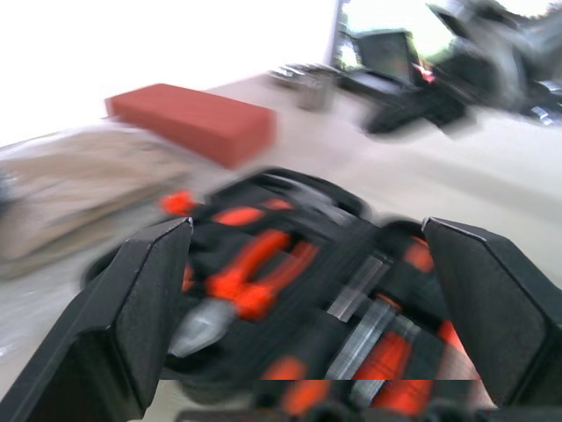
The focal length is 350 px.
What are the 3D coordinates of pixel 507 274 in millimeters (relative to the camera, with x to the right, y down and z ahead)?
(45, 12, 68)

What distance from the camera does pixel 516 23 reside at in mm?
257

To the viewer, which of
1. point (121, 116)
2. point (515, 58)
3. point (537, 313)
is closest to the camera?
point (537, 313)

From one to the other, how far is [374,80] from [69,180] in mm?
666

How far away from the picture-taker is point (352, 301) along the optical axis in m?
0.262

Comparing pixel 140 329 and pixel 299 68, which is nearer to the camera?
pixel 140 329

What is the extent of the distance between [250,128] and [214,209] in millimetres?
168

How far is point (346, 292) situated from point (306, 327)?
0.160 feet

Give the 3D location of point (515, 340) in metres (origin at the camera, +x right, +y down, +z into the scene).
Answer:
(0.045, 0.024, 0.065)

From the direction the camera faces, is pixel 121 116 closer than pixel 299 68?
Yes

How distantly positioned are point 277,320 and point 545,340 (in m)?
0.191

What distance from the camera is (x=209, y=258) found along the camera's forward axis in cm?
28.5

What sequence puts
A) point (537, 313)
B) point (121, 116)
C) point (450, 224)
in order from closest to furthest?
point (537, 313)
point (450, 224)
point (121, 116)

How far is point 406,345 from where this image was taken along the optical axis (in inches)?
9.23

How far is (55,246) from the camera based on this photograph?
0.304 meters

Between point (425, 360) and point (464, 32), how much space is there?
0.250m

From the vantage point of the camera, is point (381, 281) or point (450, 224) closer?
point (450, 224)

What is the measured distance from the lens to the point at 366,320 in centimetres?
24.8

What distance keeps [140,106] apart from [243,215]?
0.285 meters

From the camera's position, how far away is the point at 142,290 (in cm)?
6.7

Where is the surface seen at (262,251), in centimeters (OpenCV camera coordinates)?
(-1.6, 3.2, 29.3)

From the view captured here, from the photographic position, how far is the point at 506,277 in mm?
68

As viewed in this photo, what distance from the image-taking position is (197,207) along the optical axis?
0.334m
